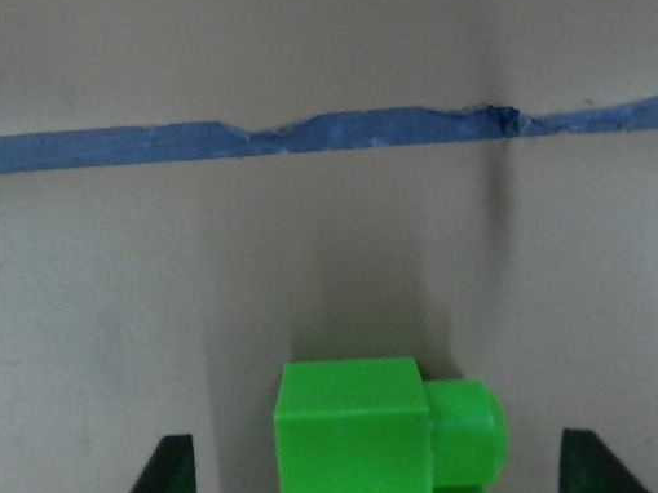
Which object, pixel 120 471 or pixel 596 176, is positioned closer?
pixel 596 176

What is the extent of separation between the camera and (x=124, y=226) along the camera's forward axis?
0.168m

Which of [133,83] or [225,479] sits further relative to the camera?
[225,479]

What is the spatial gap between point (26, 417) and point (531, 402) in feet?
0.494

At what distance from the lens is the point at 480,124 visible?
160mm

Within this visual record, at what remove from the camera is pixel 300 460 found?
0.147 metres

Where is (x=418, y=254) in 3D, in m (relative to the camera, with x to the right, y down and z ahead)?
(0.025, 0.002, 0.169)

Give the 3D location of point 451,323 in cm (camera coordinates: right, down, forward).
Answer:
(3.5, 2.2, 17.3)

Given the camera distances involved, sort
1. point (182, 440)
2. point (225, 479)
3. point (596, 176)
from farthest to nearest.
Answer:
1. point (225, 479)
2. point (596, 176)
3. point (182, 440)

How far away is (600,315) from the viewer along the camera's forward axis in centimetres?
17.1

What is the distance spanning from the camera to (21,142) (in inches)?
6.45

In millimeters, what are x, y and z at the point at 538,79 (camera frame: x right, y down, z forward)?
(55, -44, 157)

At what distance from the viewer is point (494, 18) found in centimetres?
15.4

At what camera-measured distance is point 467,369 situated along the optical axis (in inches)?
6.92

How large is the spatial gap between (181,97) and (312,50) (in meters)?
0.037

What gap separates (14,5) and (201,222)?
75mm

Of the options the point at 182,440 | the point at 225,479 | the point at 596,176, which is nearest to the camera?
the point at 182,440

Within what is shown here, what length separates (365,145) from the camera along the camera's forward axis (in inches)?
6.39

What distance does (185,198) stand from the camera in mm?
166

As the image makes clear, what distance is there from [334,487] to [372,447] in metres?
0.014

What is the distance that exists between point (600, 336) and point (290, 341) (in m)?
0.089

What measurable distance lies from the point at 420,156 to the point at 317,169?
0.093 ft

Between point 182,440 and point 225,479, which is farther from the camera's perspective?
point 225,479
